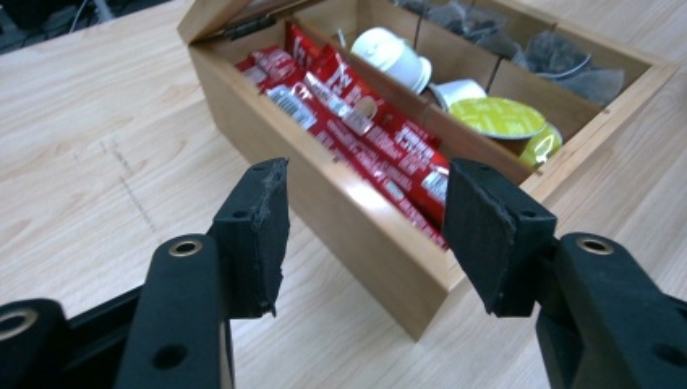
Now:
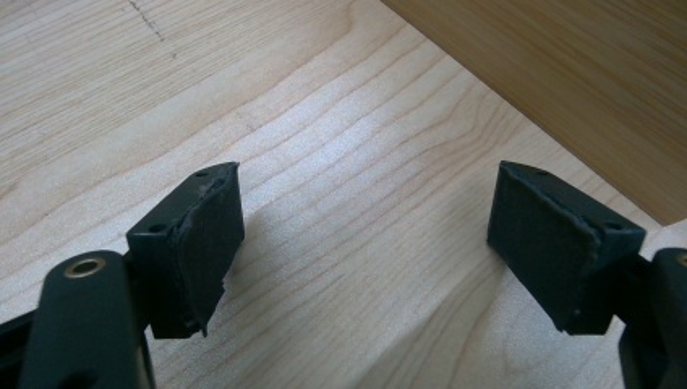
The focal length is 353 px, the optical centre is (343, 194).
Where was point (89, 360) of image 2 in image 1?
on the gripper
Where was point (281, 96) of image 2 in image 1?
hidden
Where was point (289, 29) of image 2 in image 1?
hidden
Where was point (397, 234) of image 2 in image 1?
[271, 351]
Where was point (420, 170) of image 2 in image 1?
[289, 312]
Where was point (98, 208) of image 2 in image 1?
hidden
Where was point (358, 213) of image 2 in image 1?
[252, 339]
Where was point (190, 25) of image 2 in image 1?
[171, 220]
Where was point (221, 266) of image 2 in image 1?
on the gripper
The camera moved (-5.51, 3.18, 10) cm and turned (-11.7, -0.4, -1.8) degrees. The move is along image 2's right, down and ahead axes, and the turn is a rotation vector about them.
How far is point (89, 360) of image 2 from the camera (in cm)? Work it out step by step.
Match in image 1: it moves with the camera, so can't triangulate
Depth ≈ 4.6 cm
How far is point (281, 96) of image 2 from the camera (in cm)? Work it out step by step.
Match in image 1: hidden, so can't triangulate
Depth ≈ 12.3 cm
